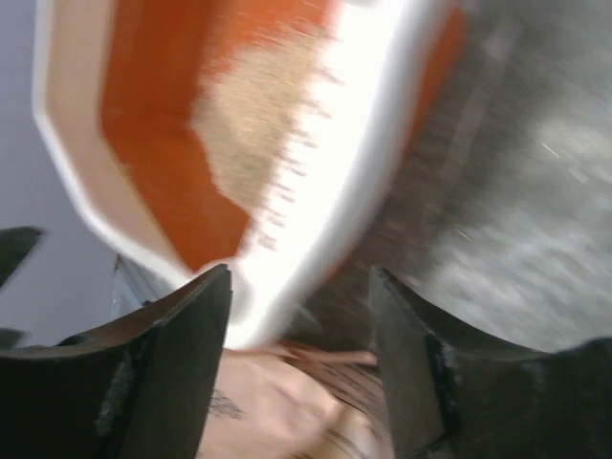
**Could you check if the spot at pixel <360, 132> is closer to the camera than 400 millimetres? True or false?**
True

**Distance of the spot at pixel <244, 219> from the lens in millimetres?**
372 millimetres

**In terms of depth, which comes first from the camera: the spot at pixel <158, 105> or the spot at pixel <586, 323>?**
The spot at pixel <586, 323>

**What's the length of the vector from the spot at pixel <244, 219> to the spot at pixel <390, 120> in millimetres?**
236 millimetres

**Which is nearer in depth, the spot at pixel <122, 44> or the spot at pixel <390, 120>?**
The spot at pixel <390, 120>

**what is distance of the spot at pixel <324, 406> to the camera
[millimetres]**
221 millimetres

